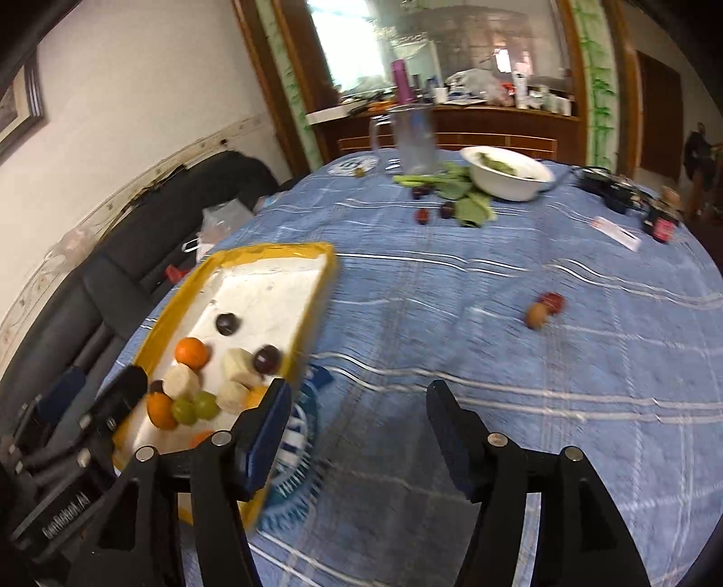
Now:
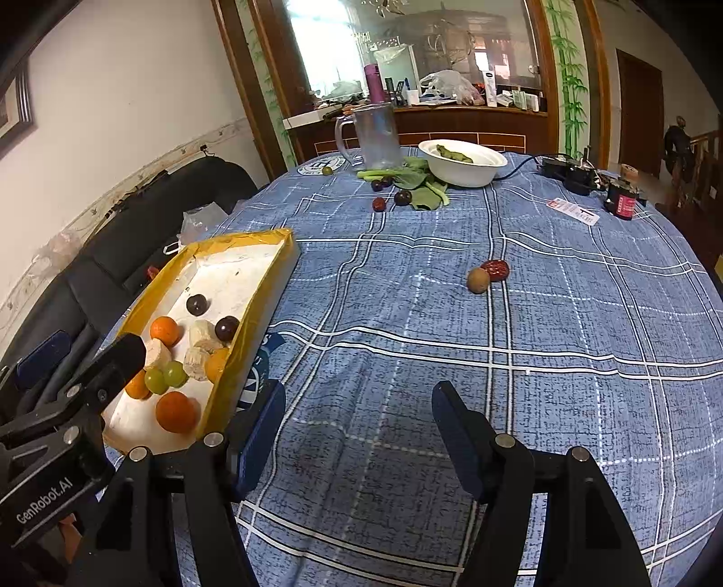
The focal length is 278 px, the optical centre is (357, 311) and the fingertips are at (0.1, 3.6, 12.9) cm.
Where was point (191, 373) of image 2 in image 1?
[225, 408]
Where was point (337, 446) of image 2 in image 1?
[399, 501]
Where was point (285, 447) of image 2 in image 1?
[345, 501]
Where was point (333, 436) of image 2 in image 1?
[396, 491]
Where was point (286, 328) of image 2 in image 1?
[333, 362]
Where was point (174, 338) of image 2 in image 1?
[202, 361]
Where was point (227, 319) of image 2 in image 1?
[266, 350]
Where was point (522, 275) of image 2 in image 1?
[575, 309]
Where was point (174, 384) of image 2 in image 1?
[205, 416]
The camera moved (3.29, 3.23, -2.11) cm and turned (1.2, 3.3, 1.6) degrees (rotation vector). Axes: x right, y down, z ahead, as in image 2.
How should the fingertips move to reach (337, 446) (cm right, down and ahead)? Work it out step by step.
In image 1: (399, 501)
Lens distortion: too large to triangulate
Depth: about 15.3 cm
Right of the camera: about -1.2 cm
Down from the camera: about 8.1 cm
From the fingertips = (right, down, depth) - fingertips = (-1.2, 8.1, 15.3) - (0.1, 3.6, 12.9) = (-1.3, 4.5, 2.4) cm
Between the fingers? no
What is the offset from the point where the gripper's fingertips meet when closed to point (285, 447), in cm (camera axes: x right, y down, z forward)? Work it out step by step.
In image 1: (345, 501)
Lens distortion: too large to triangulate
Depth: about 15.6 cm
Right of the camera: about -4.5 cm
Down from the camera: about 8.5 cm
From the fingertips = (right, down, depth) - fingertips = (-4.5, 8.5, 15.6) - (0.1, 3.6, 12.9) = (-4.6, 4.9, 2.7) cm
Between the fingers? no
